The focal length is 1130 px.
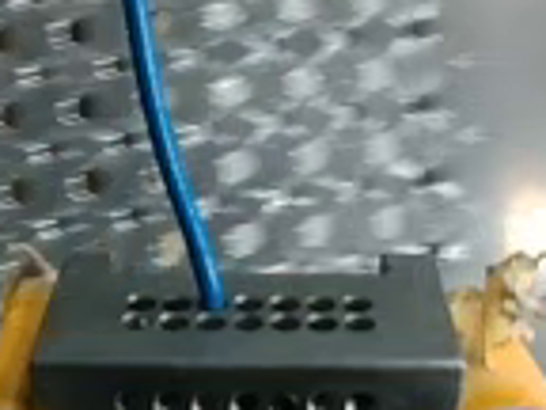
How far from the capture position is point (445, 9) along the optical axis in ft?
1.01

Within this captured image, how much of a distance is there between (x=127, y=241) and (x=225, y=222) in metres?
0.03

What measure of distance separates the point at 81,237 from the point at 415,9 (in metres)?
0.11

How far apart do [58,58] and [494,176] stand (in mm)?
122

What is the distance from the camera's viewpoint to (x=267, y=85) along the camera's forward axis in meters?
0.31

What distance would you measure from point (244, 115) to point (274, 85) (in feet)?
0.04

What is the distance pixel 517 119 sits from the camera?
0.31 metres

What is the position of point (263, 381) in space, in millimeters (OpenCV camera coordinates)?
(-1, 17, 110)

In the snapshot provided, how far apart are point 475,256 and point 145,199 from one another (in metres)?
0.09

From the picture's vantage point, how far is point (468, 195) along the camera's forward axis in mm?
312

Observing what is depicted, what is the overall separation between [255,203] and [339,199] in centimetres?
2.3

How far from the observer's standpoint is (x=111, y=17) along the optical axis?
30.2 centimetres

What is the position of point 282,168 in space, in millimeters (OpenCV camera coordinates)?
(3, -10, 307)

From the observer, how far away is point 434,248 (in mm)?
312

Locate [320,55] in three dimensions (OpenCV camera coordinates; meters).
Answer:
(0.013, -0.040, 0.307)

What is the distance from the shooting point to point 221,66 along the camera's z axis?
11.99 inches

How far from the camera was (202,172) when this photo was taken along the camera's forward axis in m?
0.30

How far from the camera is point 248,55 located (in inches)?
12.01
